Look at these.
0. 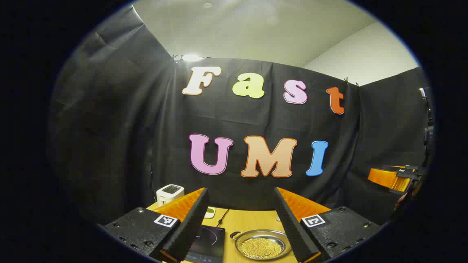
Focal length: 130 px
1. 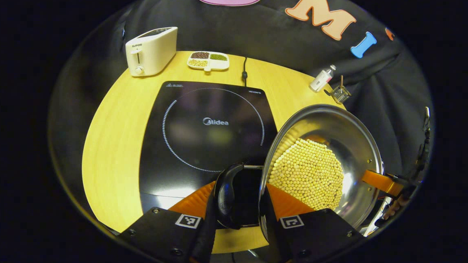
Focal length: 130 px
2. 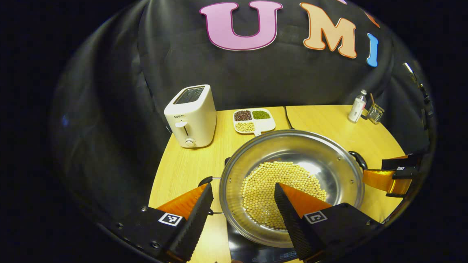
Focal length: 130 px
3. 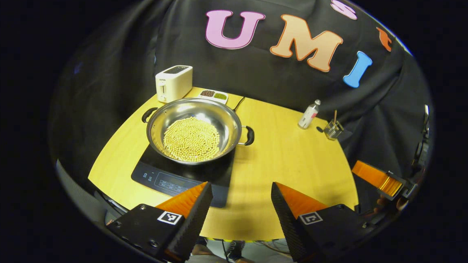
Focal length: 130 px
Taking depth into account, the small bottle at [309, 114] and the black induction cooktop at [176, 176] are 62.4 centimetres apart.
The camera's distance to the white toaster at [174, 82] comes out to 49.3 centimetres.
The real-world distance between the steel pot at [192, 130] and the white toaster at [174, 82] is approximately 28.4 centimetres.
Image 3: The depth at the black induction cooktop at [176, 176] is 30.6 centimetres.
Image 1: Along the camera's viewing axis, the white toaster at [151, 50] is 23.0 centimetres out.
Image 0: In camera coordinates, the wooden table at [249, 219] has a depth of 65.2 centimetres.
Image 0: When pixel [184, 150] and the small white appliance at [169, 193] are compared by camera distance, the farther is pixel [184, 150].
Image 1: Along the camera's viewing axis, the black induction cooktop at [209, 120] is 23.7 centimetres out.
